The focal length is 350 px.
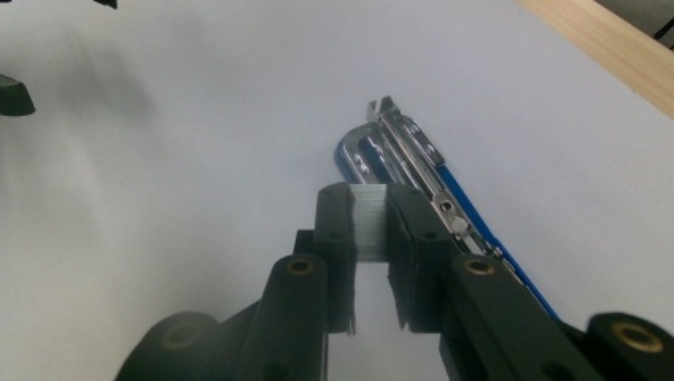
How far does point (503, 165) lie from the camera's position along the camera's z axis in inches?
8.82

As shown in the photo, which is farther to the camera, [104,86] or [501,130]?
[104,86]

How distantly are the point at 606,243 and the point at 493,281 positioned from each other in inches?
7.28

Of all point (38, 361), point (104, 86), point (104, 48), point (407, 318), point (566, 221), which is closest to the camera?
point (407, 318)

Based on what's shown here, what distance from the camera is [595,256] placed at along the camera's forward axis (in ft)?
0.638

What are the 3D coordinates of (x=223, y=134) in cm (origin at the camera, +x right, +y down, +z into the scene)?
(-7.8, -3.8, 23.8)

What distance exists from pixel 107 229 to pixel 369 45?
229 millimetres

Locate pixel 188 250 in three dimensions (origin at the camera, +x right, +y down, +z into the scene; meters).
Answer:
(-0.085, 0.035, 0.198)

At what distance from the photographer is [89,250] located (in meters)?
0.197

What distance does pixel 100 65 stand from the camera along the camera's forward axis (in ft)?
0.889

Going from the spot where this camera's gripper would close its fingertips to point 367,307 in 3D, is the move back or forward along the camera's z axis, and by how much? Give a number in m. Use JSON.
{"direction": "forward", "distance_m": 0.070}

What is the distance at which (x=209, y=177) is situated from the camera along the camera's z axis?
0.726ft

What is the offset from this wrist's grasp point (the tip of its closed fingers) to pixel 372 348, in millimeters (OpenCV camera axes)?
(9, 73, 60)

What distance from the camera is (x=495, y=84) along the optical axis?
0.848 ft

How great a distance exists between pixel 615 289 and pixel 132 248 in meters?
0.270

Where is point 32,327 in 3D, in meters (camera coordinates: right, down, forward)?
(-0.156, 0.071, 0.176)

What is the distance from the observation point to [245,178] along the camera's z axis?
22.1 cm

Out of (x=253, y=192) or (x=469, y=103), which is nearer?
(x=253, y=192)

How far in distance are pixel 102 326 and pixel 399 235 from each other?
6.86 inches

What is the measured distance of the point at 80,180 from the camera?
0.723 feet

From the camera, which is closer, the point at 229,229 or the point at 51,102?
the point at 229,229

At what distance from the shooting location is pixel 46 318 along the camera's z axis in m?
0.178

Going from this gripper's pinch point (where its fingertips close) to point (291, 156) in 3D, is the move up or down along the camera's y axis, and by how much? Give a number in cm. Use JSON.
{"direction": "up", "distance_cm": 2.9}

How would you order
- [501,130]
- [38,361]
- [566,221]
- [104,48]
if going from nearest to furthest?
[38,361]
[566,221]
[501,130]
[104,48]

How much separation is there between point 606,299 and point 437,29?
229 mm

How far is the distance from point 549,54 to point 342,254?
0.287 meters

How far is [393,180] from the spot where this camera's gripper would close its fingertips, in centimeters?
8.6
